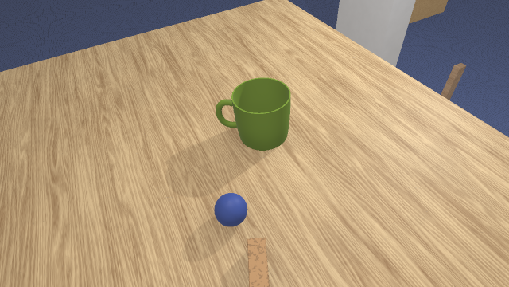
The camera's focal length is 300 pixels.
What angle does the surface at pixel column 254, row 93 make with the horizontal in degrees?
89
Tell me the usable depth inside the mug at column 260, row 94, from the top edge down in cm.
7
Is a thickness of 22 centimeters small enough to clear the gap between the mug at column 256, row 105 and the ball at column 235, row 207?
No.
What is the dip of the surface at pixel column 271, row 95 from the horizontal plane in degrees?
88
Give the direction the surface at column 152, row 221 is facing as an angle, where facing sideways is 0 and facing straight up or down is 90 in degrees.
90
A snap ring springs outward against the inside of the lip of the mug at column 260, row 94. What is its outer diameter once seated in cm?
9
